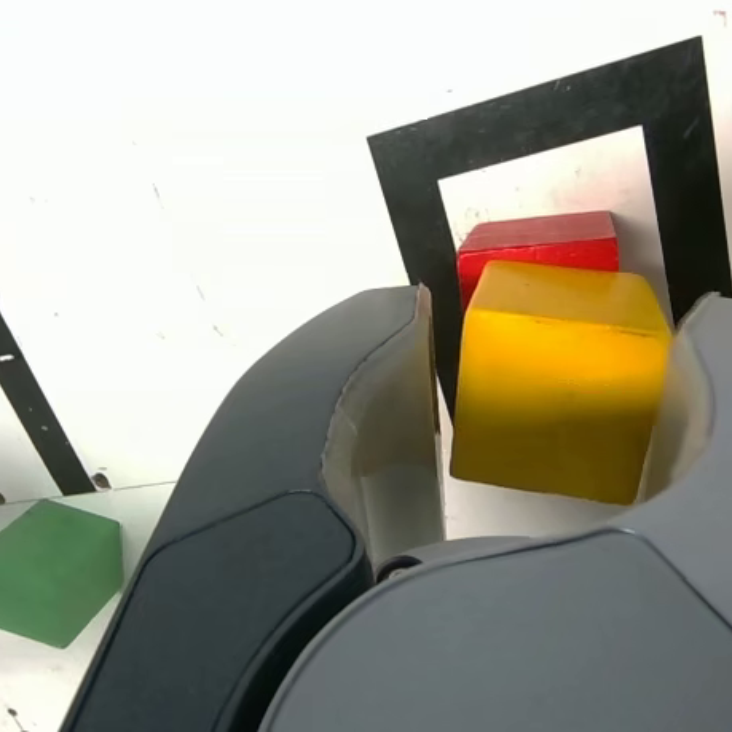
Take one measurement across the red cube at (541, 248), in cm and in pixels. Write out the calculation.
True span ≈ 4.2 cm
Opposite edges: (457, 269), (615, 230)
Apparent span = √((615 - 457)² + (269 - 230)²) = 163 px
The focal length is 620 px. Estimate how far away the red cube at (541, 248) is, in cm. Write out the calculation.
Distance = focal length × true span / apparent span = 620 × 4.2 / 163 = 16.0 cm
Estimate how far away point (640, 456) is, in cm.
11.9
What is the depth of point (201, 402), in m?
0.247
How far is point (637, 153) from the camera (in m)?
0.179
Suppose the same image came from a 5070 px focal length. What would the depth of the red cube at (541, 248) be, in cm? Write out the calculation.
Distance = focal length × true span / apparent span = 5070 × 4.2 / 163 = 130.6 cm
